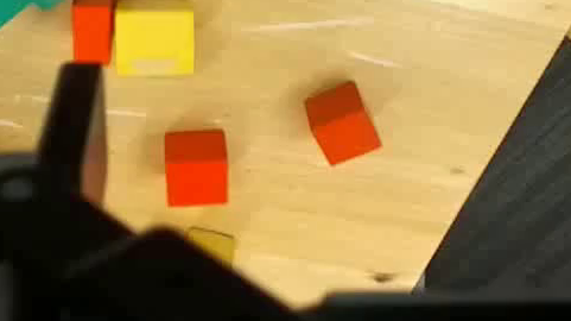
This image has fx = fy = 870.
Q1. To bring the yellow block at x=152, y=19 to the middle of the view, should the viewport pan right or left?
A1. Left.

Q2. Hit the red block at x=195, y=146 from its right side, as seen in the image: would it move toward the picture's middle?
A2. No.

